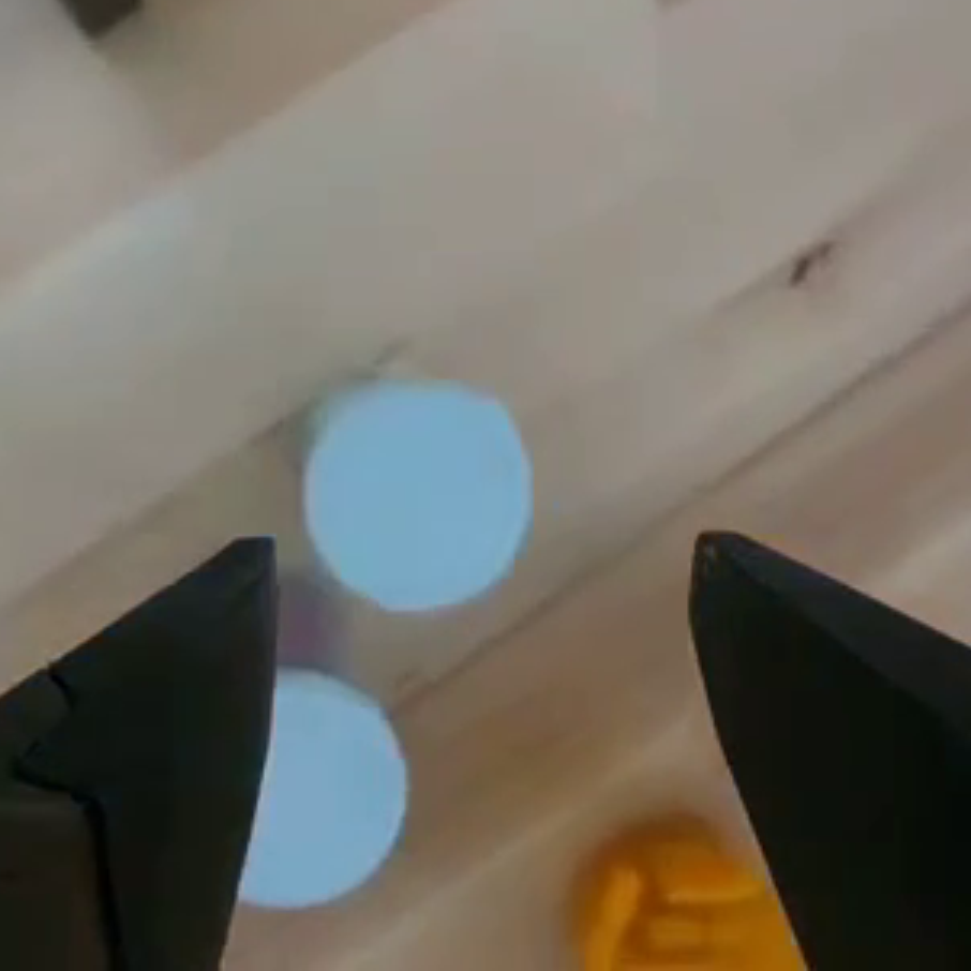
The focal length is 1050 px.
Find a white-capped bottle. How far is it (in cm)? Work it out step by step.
Location: (419, 493)
Edge pixels: (303, 496), (532, 496)
Span in the image = 532 - 303 = 229 px
Actual span ~ 2.5 cm
Distance from the camera = focal length * actual span / span in the image = 1050 * 2.5 / 229 = 11.5 cm
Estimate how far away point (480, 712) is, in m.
0.185
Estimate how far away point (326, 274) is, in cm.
17.4
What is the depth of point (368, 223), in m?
0.174
